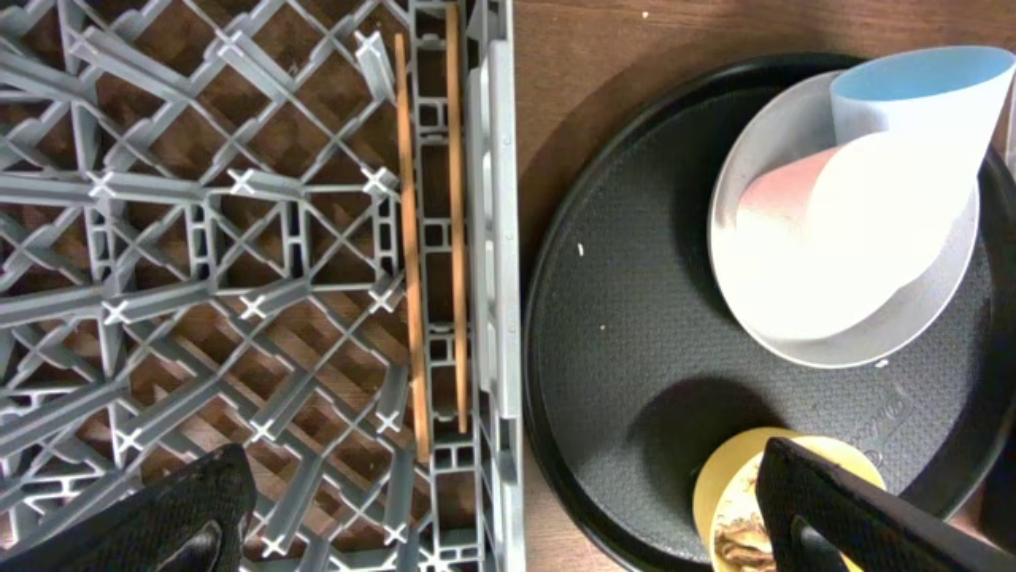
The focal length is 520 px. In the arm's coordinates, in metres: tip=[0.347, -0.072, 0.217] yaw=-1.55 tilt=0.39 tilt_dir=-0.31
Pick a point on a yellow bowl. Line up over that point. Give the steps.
Yellow bowl: pixel (738, 453)
Where the gripper would land: (459, 312)
Error right in the picture ≈ 0.177 m
Error up in the picture ≈ -0.091 m
Picture right, in the arm's axes = (cos(yaw), sin(yaw)) = (cos(-1.55), sin(-1.55)) = (0.021, -1.000)
Picture up, in the arm's axes = (-sin(yaw), cos(yaw)) = (1.000, 0.021)
Move = error right * picture right + error up * picture up = 0.177 * (0.021, -1.000) + (-0.091) * (1.000, 0.021) = (-0.087, -0.179) m
Target = tip + move = (0.347, -0.072) + (-0.087, -0.179) = (0.260, -0.251) m
Length of the move = sqrt((-0.087)^2 + (-0.179)^2) = 0.199 m
Lined up before moving (within 0.02 m)? 0.199 >= 0.02, so no
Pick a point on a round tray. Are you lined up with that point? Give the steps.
Round tray: pixel (654, 380)
Where the gripper would land: (459, 312)
Error right in the picture ≈ 0.129 m
Error up in the picture ≈ -0.048 m
Picture right, in the arm's axes = (cos(yaw), sin(yaw)) = (cos(-1.55), sin(-1.55)) = (0.021, -1.000)
Picture up, in the arm's axes = (-sin(yaw), cos(yaw)) = (1.000, 0.021)
Move = error right * picture right + error up * picture up = 0.129 * (0.021, -1.000) + (-0.048) * (1.000, 0.021) = (-0.045, -0.130) m
Target = tip + move = (0.347, -0.072) + (-0.045, -0.130) = (0.302, -0.202) m
Length of the move = sqrt((-0.045)^2 + (-0.130)^2) = 0.138 m
Lined up (within 0.02 m)? 0.138 >= 0.02, so no
